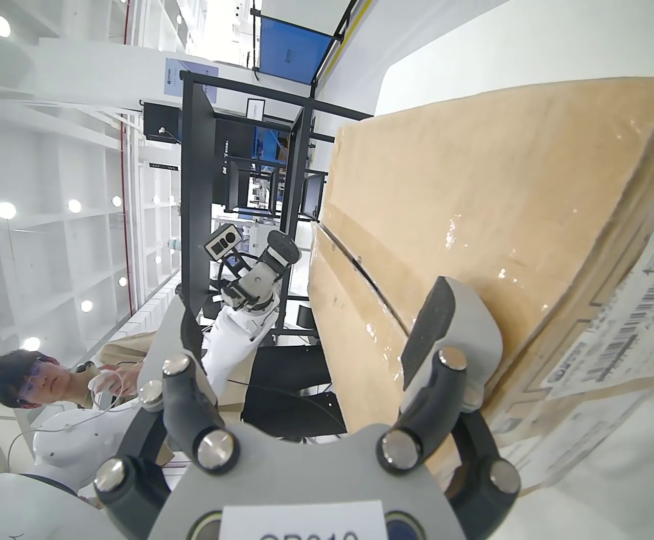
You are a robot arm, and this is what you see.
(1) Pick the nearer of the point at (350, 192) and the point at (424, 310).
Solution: the point at (424, 310)
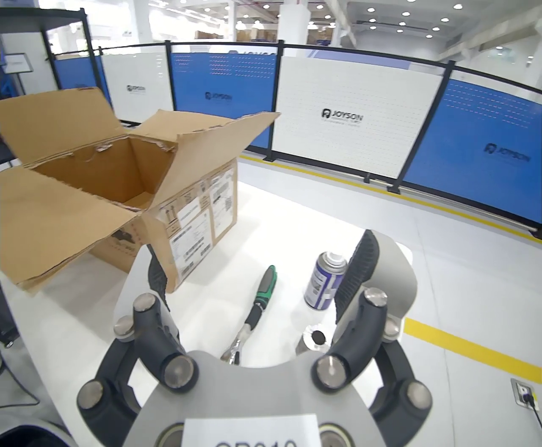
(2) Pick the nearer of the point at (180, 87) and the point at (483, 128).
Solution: the point at (483, 128)
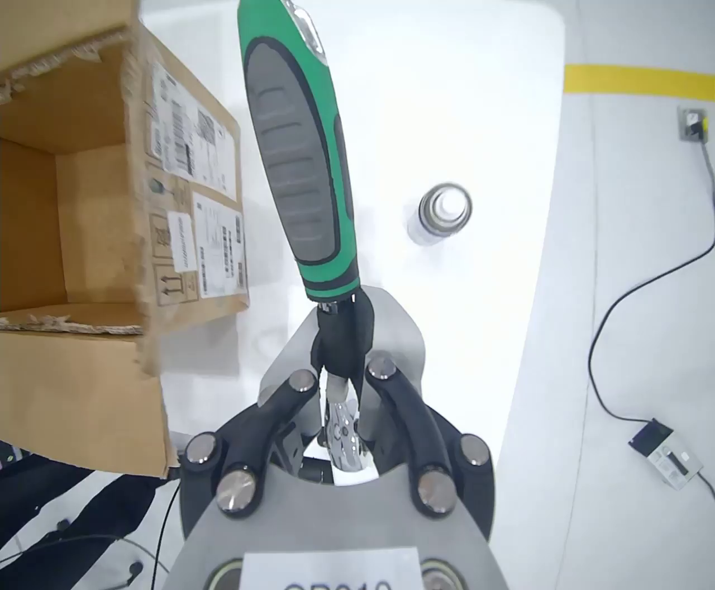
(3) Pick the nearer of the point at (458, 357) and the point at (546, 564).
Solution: the point at (458, 357)
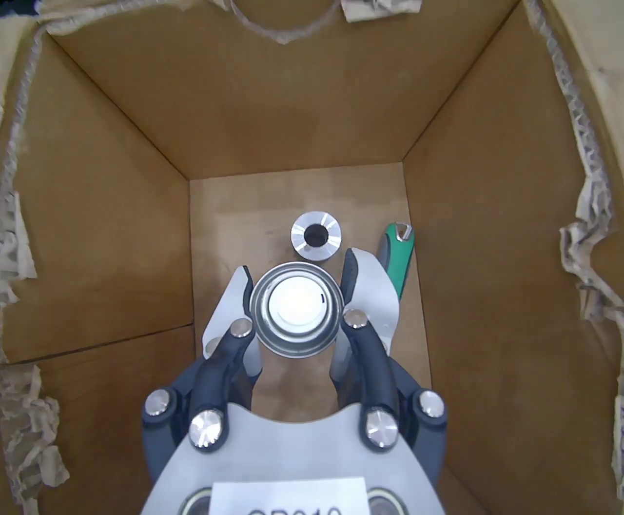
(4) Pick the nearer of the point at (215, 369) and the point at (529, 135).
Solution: the point at (215, 369)
